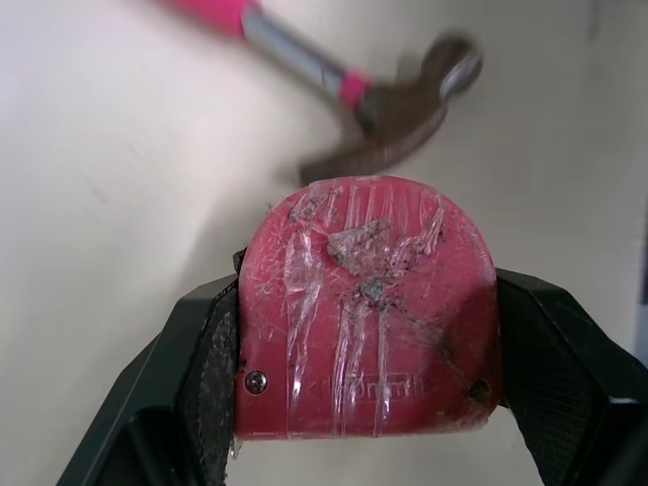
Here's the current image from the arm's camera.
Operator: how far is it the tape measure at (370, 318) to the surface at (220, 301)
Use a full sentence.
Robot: The Euclidean distance from the tape measure at (370, 318) to the surface at (220, 301) measures 0.030 meters.
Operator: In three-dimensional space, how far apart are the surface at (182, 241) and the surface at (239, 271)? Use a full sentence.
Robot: Measured point to point, the surface at (182, 241) and the surface at (239, 271) are 0.028 meters apart.
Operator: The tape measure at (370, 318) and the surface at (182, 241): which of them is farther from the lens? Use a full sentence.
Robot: Of the pair the tape measure at (370, 318) and the surface at (182, 241), the one farther out is the surface at (182, 241).
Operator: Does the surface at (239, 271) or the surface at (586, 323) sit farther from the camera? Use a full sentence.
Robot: Checking the surface at (239, 271) against the surface at (586, 323), the farther from the camera turns out to be the surface at (239, 271).
